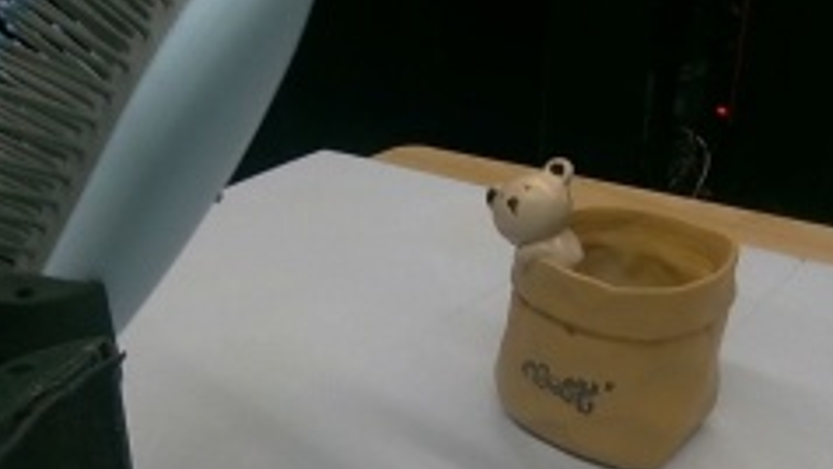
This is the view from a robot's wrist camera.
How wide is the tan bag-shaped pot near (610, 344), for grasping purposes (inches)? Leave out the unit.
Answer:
2.9
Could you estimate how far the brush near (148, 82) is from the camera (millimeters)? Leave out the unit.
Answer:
121
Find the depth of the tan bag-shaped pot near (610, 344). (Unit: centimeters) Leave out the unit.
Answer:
25.2
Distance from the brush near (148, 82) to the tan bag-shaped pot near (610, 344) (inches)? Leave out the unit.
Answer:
6.8
